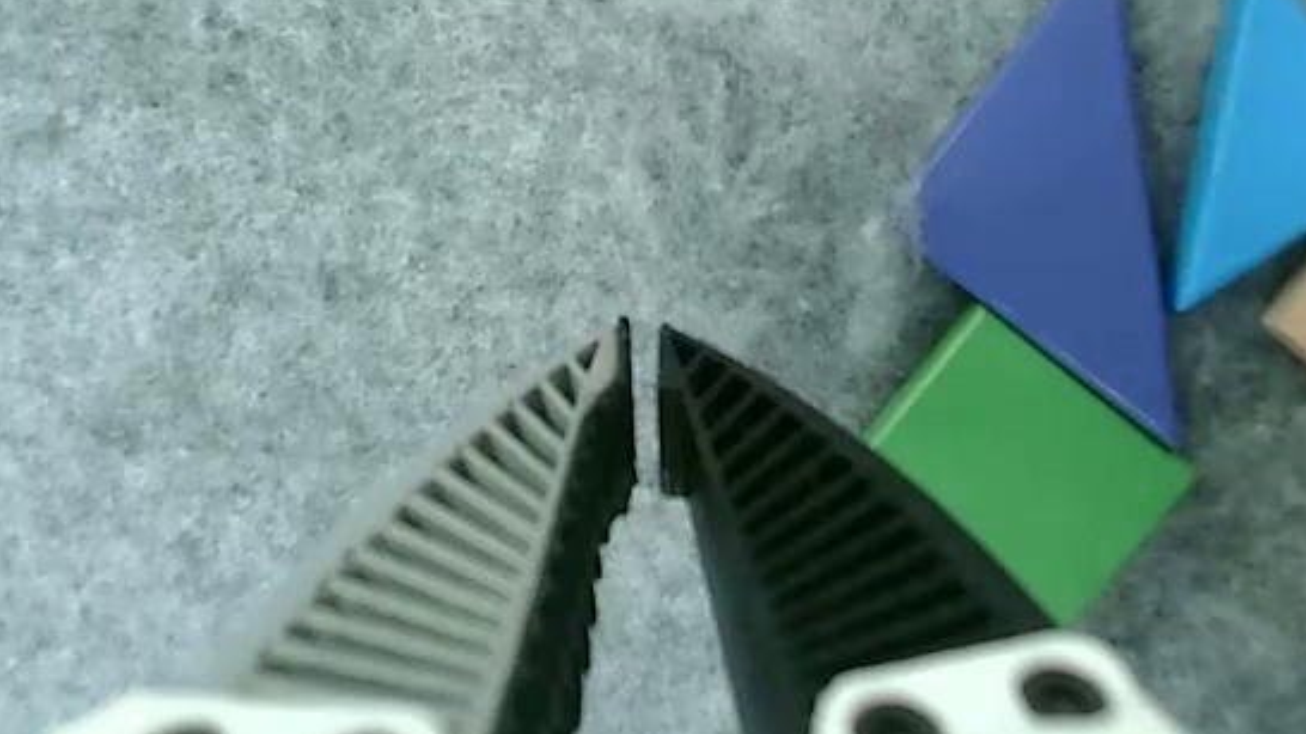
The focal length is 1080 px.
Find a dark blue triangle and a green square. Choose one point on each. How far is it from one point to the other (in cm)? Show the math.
Dark blue triangle: at (1056, 218), depth ≈ 13.8 cm
Green square: at (1032, 457), depth ≈ 13.8 cm
Offset across the image ≈ 3.1 cm
Depth offset = 13.8 − 13.8 = 0.0 cm
Distance = √(offset across the image² + depth offset²) = √(3.1² + 0.0²) = 3.1 cm
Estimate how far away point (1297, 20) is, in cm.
13.6
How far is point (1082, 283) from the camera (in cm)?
13.8
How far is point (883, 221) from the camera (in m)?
0.15
